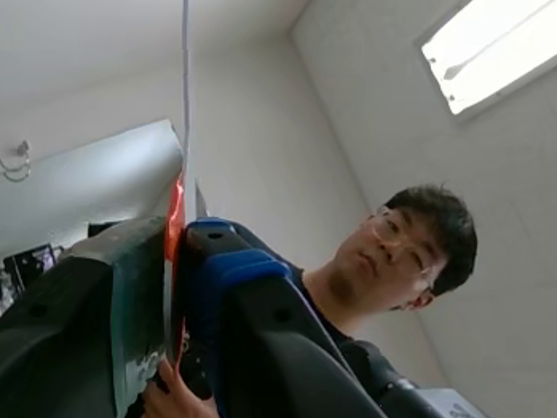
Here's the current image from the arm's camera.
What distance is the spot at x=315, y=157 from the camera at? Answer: 2.70 metres.
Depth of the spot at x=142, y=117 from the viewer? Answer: 2.51 metres.
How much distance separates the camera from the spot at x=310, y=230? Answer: 2.64 metres.
